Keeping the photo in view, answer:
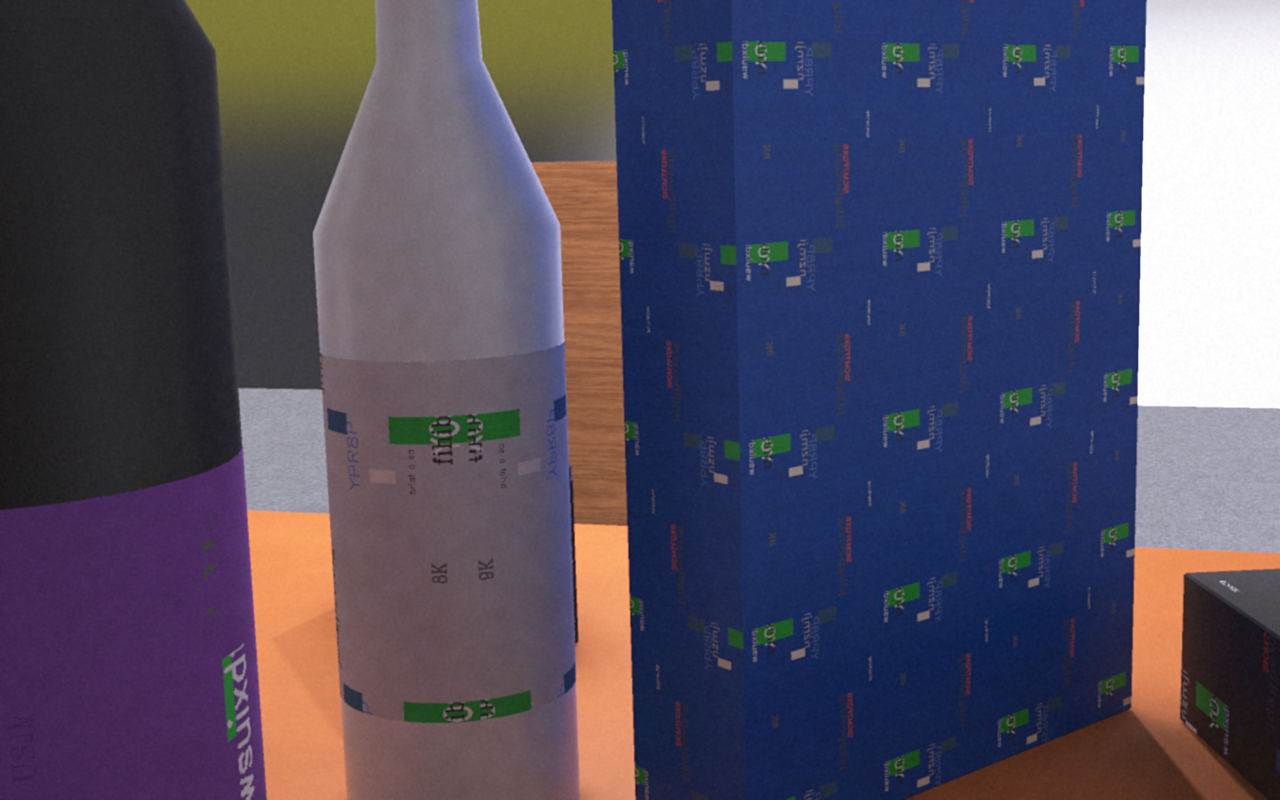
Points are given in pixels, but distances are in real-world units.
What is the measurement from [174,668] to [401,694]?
0.204m

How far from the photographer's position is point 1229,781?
0.542m

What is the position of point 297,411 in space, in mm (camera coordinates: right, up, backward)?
(-1038, -35, -5047)

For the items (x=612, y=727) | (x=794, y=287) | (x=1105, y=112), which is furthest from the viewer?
(x=612, y=727)

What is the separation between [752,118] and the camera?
460 millimetres

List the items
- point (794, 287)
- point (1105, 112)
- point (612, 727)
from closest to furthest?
1. point (794, 287)
2. point (1105, 112)
3. point (612, 727)

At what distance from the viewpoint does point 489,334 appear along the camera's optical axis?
0.487 meters

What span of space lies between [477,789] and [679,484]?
11.2cm

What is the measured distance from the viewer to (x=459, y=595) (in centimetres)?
49.6

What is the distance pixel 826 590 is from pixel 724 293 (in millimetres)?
98

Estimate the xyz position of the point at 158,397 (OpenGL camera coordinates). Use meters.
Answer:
(-0.086, 0.000, -0.296)

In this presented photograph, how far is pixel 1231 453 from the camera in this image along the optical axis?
405.3 cm

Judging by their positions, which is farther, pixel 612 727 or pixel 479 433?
pixel 612 727

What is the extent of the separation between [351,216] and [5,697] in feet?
0.747

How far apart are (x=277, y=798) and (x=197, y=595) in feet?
0.864

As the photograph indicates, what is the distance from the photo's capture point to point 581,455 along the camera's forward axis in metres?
2.330

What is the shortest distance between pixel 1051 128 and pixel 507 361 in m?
0.197

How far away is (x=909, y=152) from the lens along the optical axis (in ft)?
1.646

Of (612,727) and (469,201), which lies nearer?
(469,201)

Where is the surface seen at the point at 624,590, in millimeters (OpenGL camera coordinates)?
(-7, -90, -784)

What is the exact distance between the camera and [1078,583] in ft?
1.902

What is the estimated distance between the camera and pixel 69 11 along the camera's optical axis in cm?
27.9
